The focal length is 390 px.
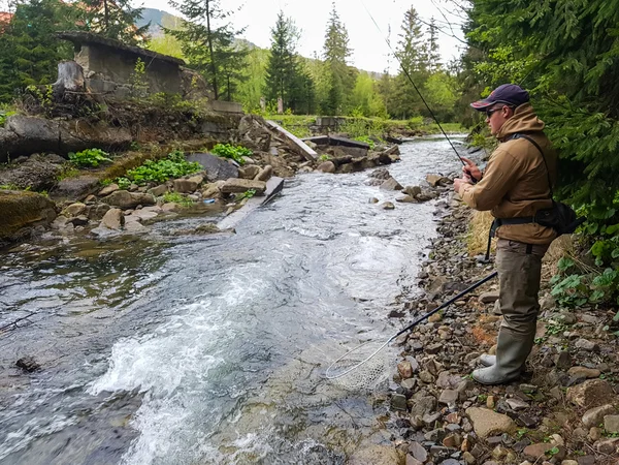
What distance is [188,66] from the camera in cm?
2338

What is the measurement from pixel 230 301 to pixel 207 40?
21.4m

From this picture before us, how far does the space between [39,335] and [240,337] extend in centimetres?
229

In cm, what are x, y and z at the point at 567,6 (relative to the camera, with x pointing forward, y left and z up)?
(274, -182, 159)

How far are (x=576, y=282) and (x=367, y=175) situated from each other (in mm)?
13302

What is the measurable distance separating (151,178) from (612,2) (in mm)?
12033

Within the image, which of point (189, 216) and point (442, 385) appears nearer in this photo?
point (442, 385)

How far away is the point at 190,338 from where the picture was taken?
4367mm

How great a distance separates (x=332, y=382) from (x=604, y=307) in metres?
2.51

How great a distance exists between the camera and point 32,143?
1046cm

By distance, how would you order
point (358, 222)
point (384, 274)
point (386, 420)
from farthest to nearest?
1. point (358, 222)
2. point (384, 274)
3. point (386, 420)

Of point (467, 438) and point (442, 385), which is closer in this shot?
point (467, 438)

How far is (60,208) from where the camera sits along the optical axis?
9.38 metres

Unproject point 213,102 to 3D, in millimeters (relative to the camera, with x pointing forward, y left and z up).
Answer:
(19125, 4741, 6363)

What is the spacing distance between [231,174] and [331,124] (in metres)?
19.0

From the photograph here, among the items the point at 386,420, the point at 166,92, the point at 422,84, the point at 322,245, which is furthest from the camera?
the point at 422,84

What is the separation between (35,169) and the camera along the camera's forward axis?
9.94m

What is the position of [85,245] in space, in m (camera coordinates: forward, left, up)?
(7.57, 4.37, -0.25)

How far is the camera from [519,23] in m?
3.02

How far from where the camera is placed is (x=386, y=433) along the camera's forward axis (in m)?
2.88

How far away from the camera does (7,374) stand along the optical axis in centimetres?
371

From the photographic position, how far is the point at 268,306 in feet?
17.2

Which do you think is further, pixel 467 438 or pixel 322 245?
pixel 322 245
